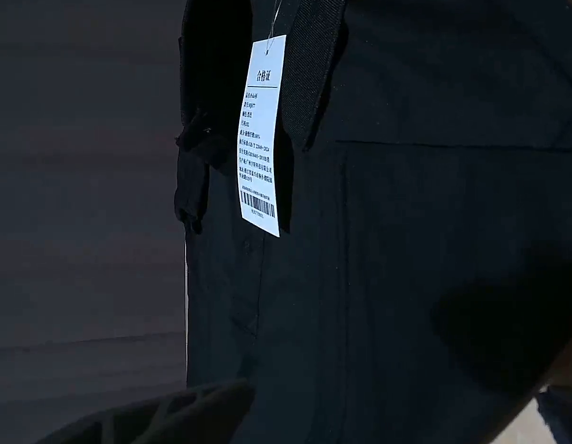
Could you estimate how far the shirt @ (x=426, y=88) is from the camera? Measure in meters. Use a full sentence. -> Relative to the camera, the shirt @ (x=426, y=88) sits at a depth of 0.145 metres.
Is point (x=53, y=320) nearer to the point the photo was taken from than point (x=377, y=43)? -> no
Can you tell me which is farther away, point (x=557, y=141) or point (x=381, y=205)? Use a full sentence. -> Of the two, point (x=557, y=141) and point (x=381, y=205), the farther is point (x=381, y=205).
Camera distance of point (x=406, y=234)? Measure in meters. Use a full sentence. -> The z-distance from the camera to point (x=406, y=234) is 0.154 metres.
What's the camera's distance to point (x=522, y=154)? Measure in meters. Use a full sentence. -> The camera is separated from point (x=522, y=154) by 0.106 metres.
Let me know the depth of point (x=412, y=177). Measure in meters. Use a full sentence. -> Seen from the camera, point (x=412, y=177) lies at a depth of 0.152 metres.
